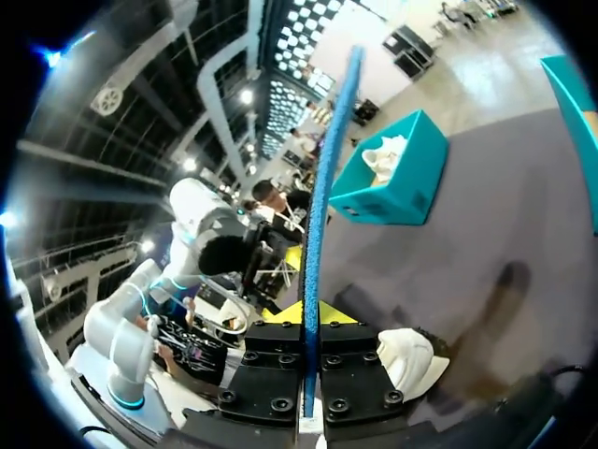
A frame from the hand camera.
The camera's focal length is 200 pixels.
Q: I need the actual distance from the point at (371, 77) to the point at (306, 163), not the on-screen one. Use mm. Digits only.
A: 3600
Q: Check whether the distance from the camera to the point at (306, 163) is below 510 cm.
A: nope
